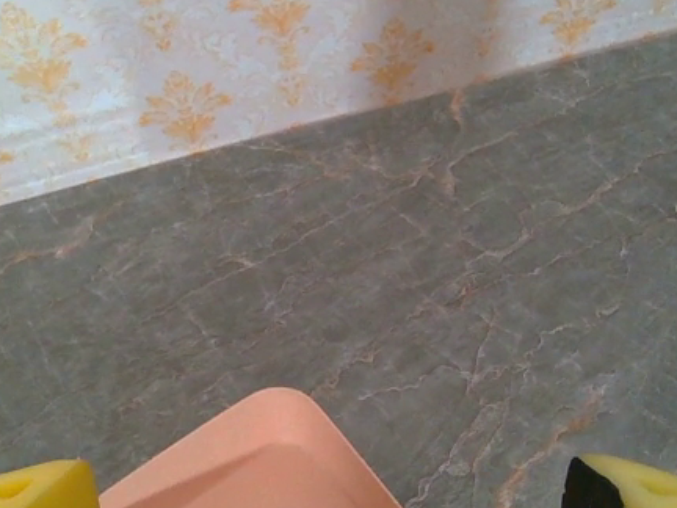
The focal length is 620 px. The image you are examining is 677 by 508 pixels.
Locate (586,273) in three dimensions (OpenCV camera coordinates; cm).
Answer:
(13.9, 1.1, 34.9)

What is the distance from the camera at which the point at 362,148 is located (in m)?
0.419

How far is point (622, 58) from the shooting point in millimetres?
467

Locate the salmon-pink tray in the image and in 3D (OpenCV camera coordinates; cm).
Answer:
[298,431], at (-1.8, 8.2, 28.3)

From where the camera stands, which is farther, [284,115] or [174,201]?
[284,115]

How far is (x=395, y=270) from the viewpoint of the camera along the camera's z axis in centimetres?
35.6

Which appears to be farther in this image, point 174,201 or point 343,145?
point 343,145

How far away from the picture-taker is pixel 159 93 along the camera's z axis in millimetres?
382

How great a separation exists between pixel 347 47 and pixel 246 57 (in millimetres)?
67

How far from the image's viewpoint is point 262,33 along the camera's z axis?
1.234 ft

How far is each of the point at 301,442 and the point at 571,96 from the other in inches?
12.31

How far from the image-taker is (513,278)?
350mm

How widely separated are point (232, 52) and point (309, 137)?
79 millimetres

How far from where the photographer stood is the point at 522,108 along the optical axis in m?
0.437

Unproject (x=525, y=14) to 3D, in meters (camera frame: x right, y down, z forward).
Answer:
(0.130, -0.166, 0.432)

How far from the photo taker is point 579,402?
30.3 cm

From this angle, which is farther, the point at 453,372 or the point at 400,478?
the point at 453,372

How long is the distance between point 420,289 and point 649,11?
300 millimetres
